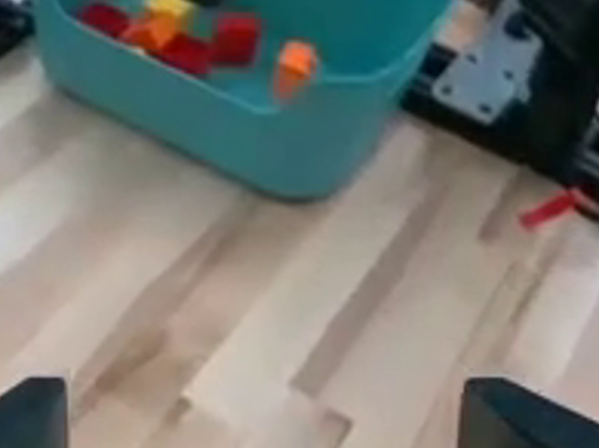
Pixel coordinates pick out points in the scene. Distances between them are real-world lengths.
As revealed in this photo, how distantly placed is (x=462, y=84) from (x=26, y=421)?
71.8 centimetres

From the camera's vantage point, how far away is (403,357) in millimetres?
601

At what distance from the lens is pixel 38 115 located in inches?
26.99

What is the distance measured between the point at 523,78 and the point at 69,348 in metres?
0.43

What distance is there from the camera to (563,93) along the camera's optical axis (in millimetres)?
728

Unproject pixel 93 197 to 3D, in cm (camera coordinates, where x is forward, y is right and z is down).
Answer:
(64.0, -13.5, -1.7)

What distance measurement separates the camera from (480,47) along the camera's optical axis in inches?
32.33

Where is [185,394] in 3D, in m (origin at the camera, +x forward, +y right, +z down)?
(0.548, -0.064, 0.094)

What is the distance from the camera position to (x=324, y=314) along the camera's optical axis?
0.61 m

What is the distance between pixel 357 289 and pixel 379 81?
0.13 m

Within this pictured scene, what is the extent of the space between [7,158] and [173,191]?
113 mm

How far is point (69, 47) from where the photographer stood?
2.186 ft

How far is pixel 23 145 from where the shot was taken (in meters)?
0.66

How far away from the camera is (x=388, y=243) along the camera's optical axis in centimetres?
66.8

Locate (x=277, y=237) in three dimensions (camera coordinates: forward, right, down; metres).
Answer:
(0.651, -0.016, 0.009)

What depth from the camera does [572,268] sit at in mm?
690
